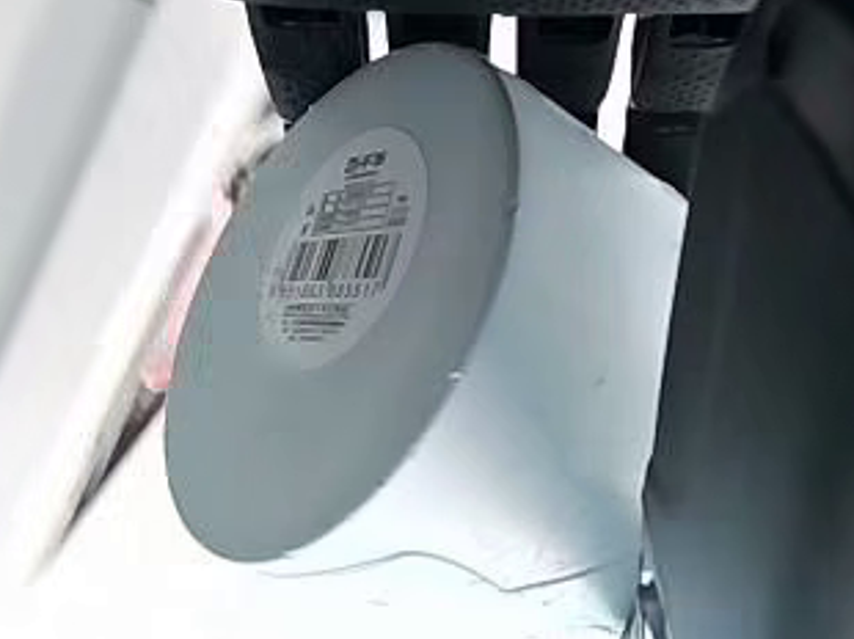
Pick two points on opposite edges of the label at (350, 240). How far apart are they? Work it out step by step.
Actual size ≈ 3.0 cm
Opposite edges: (290, 355), (406, 136)
Apparent size = √((406 − 290)² + (355 − 136)²) = 248 px
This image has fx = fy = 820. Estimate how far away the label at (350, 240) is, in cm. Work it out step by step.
Depth = focal length × actual size / apparent size = 820 × 3.0 / 248 = 9.9 cm
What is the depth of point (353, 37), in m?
0.12
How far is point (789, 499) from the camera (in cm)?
5.6
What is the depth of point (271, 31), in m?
0.12
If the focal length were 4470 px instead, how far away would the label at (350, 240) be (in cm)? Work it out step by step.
Depth = focal length × actual size / apparent size = 4470 × 3.0 / 248 = 54.1 cm
